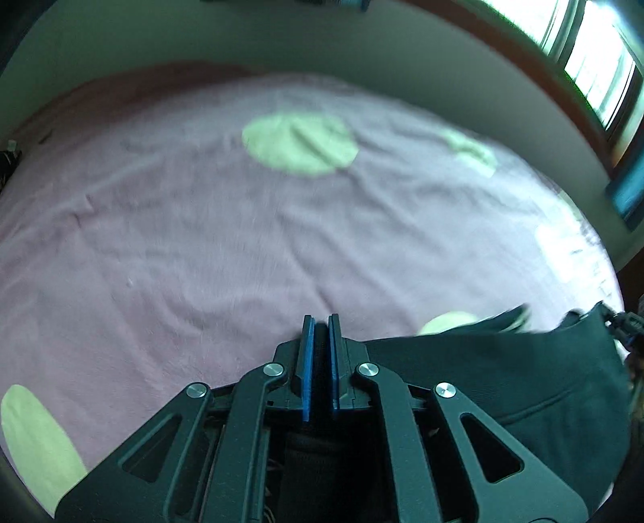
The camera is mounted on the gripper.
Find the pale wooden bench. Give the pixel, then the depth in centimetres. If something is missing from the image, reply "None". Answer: None
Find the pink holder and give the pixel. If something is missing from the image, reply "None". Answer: None
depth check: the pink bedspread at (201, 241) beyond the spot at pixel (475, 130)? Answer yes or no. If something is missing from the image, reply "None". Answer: no
